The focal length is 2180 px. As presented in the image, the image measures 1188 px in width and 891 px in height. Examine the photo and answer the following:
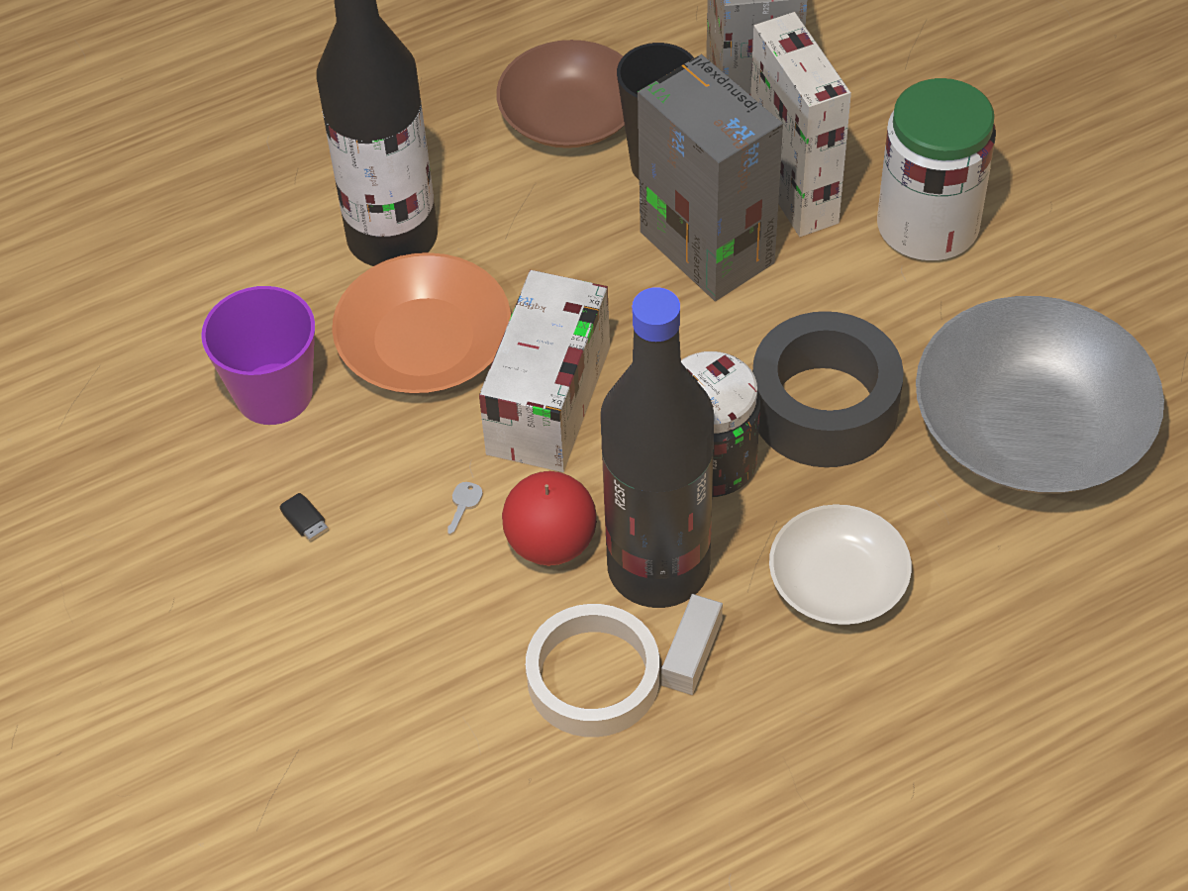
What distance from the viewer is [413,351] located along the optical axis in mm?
1723

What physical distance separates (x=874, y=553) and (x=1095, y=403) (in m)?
0.223

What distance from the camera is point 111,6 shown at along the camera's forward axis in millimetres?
1967

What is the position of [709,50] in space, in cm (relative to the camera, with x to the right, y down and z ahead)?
(9.9, -33.9, 187.2)

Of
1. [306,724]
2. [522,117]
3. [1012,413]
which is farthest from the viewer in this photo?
[522,117]

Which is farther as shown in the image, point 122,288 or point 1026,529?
point 122,288

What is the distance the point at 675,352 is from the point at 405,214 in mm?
420

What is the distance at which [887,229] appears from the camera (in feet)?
5.775

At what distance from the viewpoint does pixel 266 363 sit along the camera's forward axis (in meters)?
1.719

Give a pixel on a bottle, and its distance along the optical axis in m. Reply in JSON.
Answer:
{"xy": [657, 464], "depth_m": 1.437}

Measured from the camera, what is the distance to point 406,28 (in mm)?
1940

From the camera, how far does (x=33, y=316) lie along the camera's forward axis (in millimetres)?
1761

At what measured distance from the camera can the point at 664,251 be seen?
1.775 metres

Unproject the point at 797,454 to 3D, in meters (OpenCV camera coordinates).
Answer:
(0.154, 0.007, 1.648)

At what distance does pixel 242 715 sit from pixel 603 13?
747 mm

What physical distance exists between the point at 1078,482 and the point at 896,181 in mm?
281

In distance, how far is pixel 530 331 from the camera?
5.375 ft

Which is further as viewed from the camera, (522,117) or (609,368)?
(522,117)
